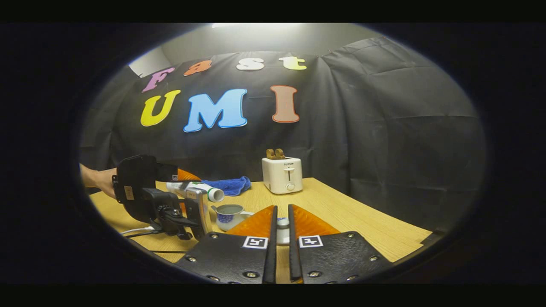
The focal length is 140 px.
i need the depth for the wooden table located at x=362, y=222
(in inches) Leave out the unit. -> 8.2
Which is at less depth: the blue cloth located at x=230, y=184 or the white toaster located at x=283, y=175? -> white toaster
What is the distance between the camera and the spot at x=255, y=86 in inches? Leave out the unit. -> 27.0
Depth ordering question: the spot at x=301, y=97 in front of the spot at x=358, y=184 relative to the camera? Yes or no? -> no
